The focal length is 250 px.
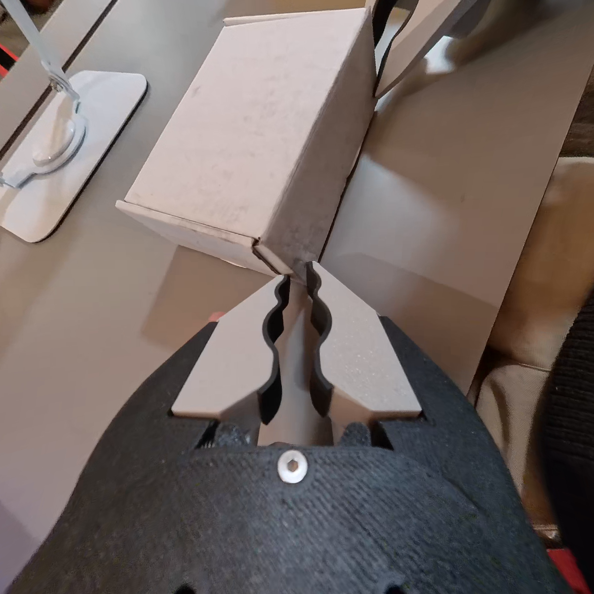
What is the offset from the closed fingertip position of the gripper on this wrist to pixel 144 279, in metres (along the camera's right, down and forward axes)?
(-0.125, 0.000, 0.052)

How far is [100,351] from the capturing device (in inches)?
7.73

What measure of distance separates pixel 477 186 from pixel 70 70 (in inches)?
21.27

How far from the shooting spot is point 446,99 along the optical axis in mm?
172

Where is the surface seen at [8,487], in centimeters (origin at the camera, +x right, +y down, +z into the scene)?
(-21.3, 14.1, 18.4)

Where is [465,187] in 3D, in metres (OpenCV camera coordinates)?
(0.103, -0.067, 0.152)

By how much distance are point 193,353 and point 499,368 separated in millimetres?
233

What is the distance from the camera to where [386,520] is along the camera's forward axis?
1.70 inches

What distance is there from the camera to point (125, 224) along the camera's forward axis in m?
0.231

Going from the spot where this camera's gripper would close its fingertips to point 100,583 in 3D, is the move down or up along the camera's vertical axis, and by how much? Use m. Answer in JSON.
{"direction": "down", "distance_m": 0.057}

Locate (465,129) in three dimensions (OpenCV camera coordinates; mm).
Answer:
(110, -109, 162)

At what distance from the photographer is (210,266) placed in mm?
190

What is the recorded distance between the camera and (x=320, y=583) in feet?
0.122

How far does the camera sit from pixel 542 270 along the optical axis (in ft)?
0.640

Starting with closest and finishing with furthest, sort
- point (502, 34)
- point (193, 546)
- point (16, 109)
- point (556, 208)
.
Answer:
point (193, 546), point (502, 34), point (556, 208), point (16, 109)

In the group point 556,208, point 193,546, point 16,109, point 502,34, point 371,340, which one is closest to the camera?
point 193,546

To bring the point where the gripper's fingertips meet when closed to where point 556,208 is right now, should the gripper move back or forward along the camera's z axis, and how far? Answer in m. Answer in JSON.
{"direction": "forward", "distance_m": 0.051}

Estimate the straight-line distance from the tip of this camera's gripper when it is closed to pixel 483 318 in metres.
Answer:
0.103

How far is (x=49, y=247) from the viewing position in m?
0.253

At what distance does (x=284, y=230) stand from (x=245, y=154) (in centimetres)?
4.9

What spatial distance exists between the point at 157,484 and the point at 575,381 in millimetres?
223

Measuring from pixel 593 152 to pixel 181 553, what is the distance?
4.382 ft

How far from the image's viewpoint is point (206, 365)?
0.252ft

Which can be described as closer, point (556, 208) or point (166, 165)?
point (166, 165)

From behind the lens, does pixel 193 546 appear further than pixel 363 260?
No

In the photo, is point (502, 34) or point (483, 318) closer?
point (483, 318)

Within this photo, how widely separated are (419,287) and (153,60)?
1.313 feet
